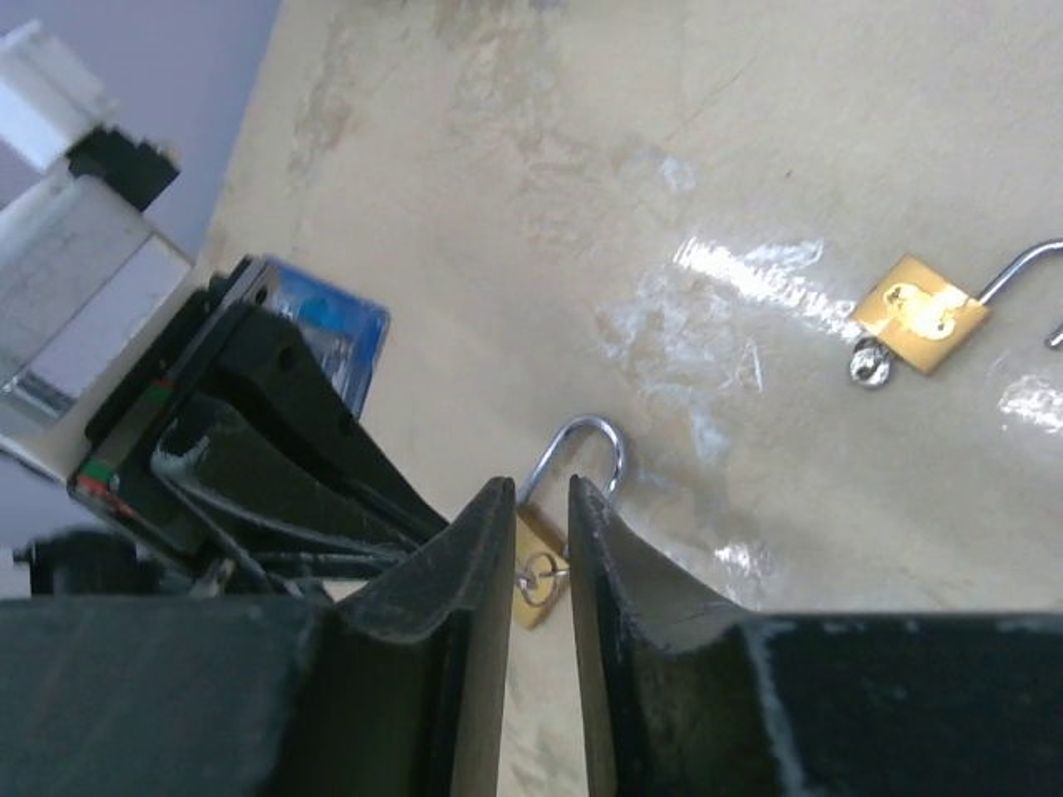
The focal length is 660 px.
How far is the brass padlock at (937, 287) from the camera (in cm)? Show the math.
Actual span ~ 3.6 cm
Endpoints: (908, 256), (974, 328)
Span in the image = sqrt((974 - 908)**2 + (328 - 256)**2) = 98 px
Depth = focal length * actual span / span in the image = 660 * 3.6 / 98 = 24.2 cm
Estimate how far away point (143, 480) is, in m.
0.159
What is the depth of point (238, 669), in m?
0.032
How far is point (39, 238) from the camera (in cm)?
11.2
